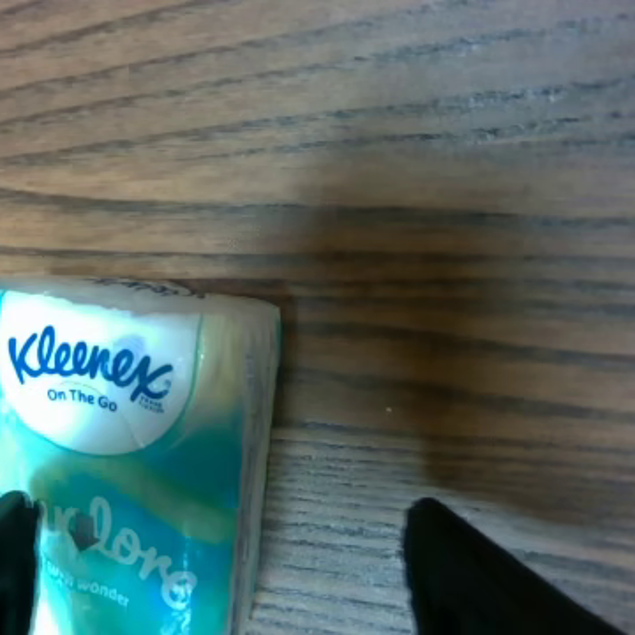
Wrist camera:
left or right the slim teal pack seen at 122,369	Left
